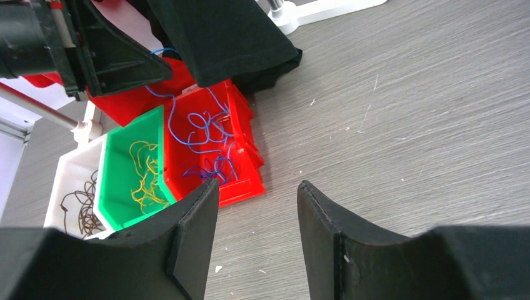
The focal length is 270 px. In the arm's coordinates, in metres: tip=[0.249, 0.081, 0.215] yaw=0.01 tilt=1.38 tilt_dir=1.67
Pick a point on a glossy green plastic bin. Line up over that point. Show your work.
Glossy green plastic bin: pixel (118, 207)
Spot straight below the gripper: (333, 244)
Error right in the image: about -0.306 m
Error up in the image: about 0.066 m
Image right, in the arm's axes = (cos(yaw), sin(yaw)) = (cos(0.01), sin(0.01)) = (1.000, 0.010)
Image up, in the arm's axes = (-sin(yaw), cos(yaw)) = (-0.010, 1.000)
Move = error right * image right + error up * image up = -0.306 * (1.000, 0.010) + 0.066 * (-0.010, 1.000) = (-0.307, 0.063) m
New position = tip + move = (0.249, 0.081) + (-0.307, 0.063) = (-0.058, 0.144) m
Distance to move = sqrt((-0.307)^2 + 0.063^2) = 0.313 m
Lined up to begin with (within 0.02 m)? 0.313 >= 0.02, so no
